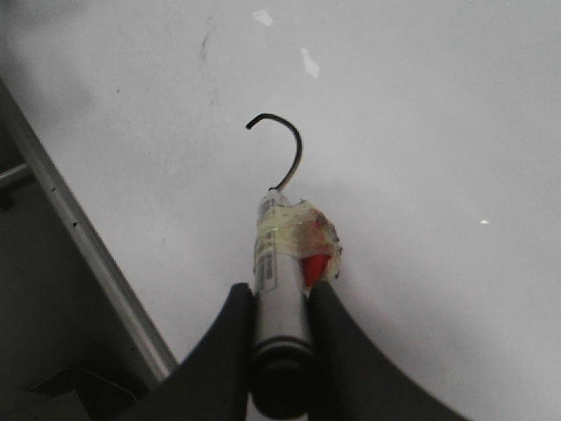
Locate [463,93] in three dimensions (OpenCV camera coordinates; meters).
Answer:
(0.069, -0.042, 0.167)

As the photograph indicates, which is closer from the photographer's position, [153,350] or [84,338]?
[153,350]

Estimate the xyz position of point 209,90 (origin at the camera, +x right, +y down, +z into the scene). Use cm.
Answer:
(-4.0, -6.0, 23.2)

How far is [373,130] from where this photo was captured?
0.19 meters

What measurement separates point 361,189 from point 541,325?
85mm

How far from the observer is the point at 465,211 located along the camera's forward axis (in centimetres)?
17.0

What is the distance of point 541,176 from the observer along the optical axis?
15.6 centimetres

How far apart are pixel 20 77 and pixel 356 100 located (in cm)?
27.1

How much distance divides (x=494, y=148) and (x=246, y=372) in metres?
0.13

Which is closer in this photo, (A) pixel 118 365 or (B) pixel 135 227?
(B) pixel 135 227

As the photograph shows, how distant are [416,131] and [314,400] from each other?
0.12 m

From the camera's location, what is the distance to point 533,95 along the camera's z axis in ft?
0.51

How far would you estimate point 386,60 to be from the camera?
0.18 m

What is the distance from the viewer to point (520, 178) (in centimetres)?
15.9

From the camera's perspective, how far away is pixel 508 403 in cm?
16.7

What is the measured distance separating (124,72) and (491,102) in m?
0.21

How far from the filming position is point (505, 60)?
0.16 metres

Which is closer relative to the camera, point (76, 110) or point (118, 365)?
point (76, 110)

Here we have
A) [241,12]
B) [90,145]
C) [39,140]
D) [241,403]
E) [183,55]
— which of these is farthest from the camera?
[39,140]

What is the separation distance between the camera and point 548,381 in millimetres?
159

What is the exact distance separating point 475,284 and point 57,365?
3.857 ft

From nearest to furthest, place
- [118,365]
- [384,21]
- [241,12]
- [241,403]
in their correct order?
[241,403], [384,21], [241,12], [118,365]

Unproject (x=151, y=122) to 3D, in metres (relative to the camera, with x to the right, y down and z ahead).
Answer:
(-0.079, -0.047, 0.255)
